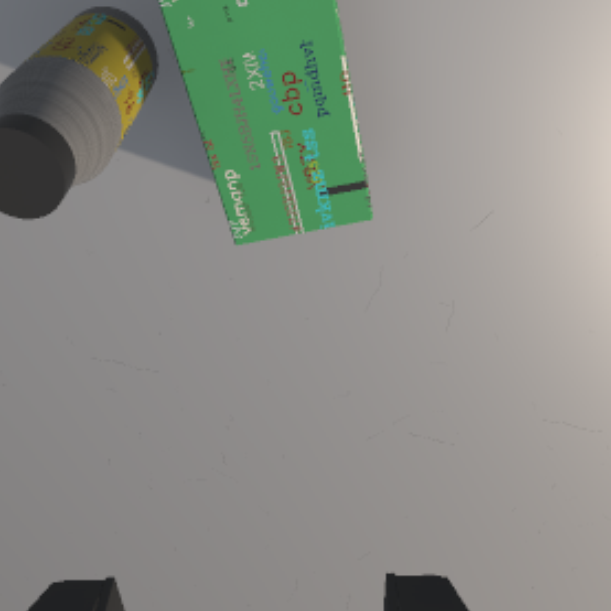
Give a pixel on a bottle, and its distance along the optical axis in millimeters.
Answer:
[62, 113], 247 millimeters

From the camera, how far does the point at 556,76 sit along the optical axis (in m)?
0.348

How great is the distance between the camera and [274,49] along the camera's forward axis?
28.7 centimetres

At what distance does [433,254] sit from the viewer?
0.401 meters

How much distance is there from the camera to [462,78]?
1.147 ft

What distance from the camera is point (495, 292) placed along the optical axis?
0.414 metres

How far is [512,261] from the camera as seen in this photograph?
402mm

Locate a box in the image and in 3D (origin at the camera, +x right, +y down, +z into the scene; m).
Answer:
(265,69), at (-0.015, -0.091, 0.291)

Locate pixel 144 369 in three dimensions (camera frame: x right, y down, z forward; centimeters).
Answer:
(-10.1, 4.1, 44.7)

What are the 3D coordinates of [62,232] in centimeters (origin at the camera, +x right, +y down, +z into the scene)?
(-13.1, -3.8, 39.7)

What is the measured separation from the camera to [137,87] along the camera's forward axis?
306mm

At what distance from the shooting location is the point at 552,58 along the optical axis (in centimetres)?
34.4
